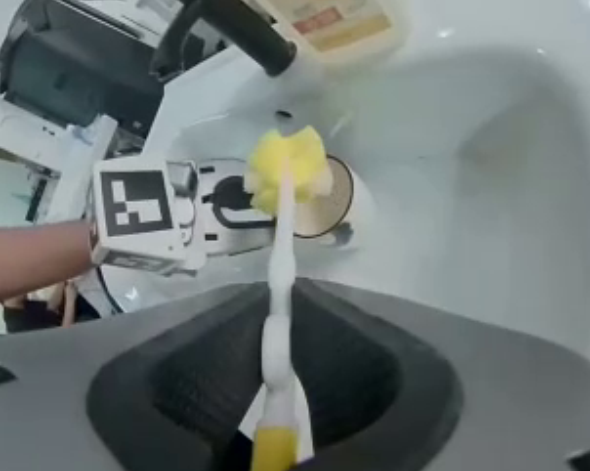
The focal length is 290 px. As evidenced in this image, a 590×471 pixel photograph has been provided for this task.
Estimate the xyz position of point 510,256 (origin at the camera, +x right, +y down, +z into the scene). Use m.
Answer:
(0.156, 0.024, 0.196)

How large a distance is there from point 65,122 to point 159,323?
6.171ft

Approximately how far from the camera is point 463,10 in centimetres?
15.7

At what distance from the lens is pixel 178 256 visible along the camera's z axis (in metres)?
0.219

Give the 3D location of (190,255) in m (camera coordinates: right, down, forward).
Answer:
(-0.089, 0.019, 0.252)

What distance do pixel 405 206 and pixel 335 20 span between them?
7.22 inches

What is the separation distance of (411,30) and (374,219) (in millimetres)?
179

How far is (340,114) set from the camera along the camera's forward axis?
0.276m

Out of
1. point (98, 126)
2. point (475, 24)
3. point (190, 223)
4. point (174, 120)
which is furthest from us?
point (98, 126)

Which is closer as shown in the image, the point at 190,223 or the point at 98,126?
the point at 190,223

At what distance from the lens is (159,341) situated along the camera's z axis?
0.236ft

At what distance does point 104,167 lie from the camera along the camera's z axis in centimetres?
19.3

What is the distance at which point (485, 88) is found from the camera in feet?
0.567

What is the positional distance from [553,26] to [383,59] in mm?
127

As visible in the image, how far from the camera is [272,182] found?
0.531ft

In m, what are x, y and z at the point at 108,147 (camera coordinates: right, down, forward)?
(-0.634, -0.262, 0.862)

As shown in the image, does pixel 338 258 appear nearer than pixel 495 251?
No

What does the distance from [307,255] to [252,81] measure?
0.217 m

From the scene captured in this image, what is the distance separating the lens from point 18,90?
1.053 m

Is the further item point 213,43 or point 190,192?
point 213,43

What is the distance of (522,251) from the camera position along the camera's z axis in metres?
0.184

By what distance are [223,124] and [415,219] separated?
0.888ft

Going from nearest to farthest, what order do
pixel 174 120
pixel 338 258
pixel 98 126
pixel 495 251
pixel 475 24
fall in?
pixel 475 24, pixel 495 251, pixel 338 258, pixel 174 120, pixel 98 126
